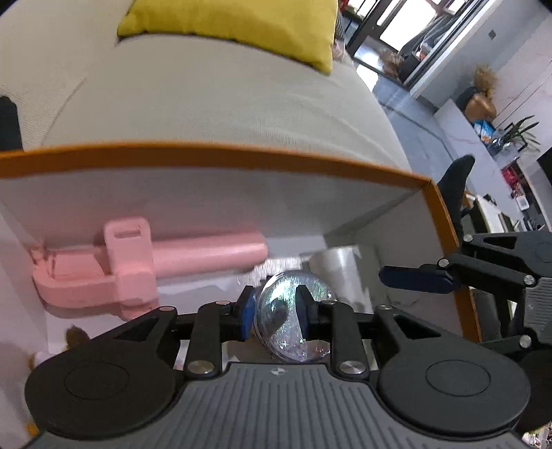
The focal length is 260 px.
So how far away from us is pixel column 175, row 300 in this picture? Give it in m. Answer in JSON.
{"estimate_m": 0.173}

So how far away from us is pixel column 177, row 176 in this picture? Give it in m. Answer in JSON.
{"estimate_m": 0.112}

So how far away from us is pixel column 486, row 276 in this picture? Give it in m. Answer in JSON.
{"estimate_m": 0.127}

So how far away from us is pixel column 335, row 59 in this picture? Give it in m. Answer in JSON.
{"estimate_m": 0.585}

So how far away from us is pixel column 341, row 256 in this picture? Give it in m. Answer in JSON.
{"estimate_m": 0.222}

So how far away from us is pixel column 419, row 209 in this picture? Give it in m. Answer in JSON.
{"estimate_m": 0.198}

